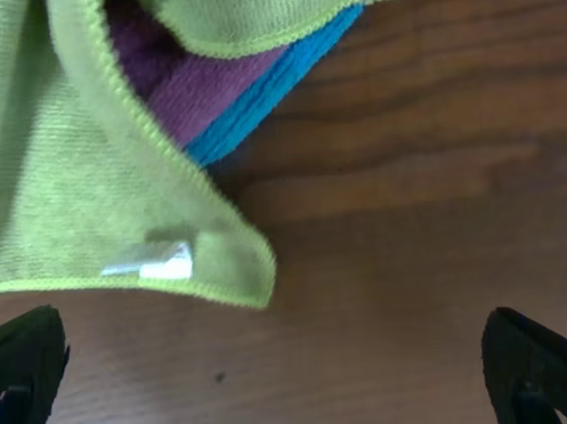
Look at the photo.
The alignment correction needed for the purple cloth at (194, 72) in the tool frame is 2.5 centimeters to the left and 4.4 centimeters up.
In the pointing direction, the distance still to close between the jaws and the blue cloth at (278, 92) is 9.7 centimeters.
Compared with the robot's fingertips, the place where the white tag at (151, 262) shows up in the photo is higher.
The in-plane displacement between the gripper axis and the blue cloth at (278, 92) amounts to 0.4 centimeters to the right and 3.3 centimeters up.
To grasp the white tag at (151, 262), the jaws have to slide left.
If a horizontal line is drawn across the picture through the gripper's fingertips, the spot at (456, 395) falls below it.
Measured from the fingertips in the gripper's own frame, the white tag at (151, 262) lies 4.3 centimeters to the left, 2.2 centimeters down and 6.0 centimeters forward.
